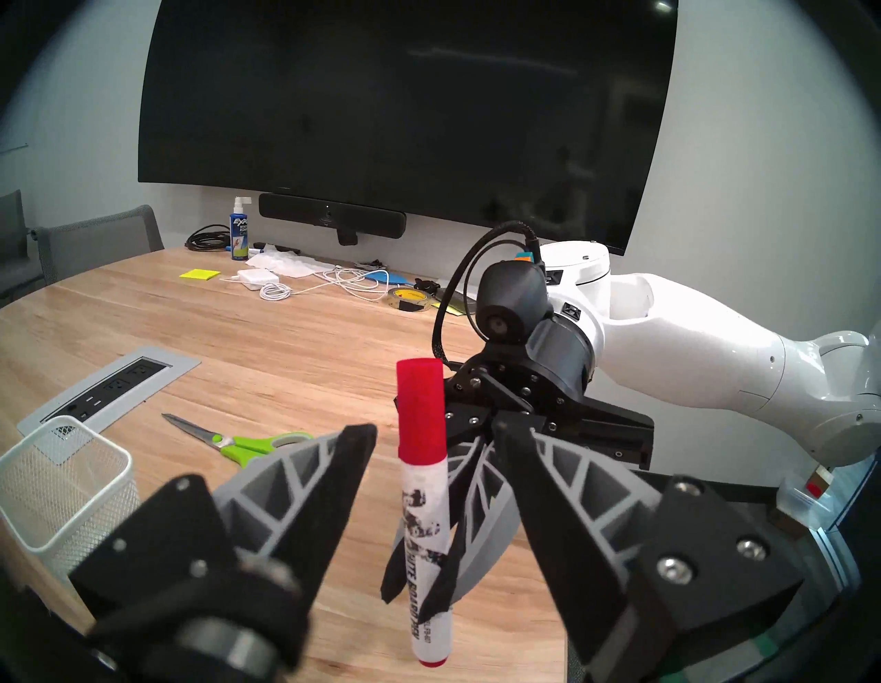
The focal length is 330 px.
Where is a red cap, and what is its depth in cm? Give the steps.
Pixel: (420, 413)
Edges: (419, 358), (423, 465)
Size in pixels = sqrt((423 - 419)^2 + (465 - 358)^2) = 107 px
Real size ≈ 3.5 cm
Depth = focal length * real size / size in pixels = 330 * 3.5 / 107 = 10.8 cm
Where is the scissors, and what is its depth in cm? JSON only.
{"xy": [240, 449], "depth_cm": 32.1}
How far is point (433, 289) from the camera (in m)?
0.910
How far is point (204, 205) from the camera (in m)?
1.135
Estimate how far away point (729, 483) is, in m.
1.289
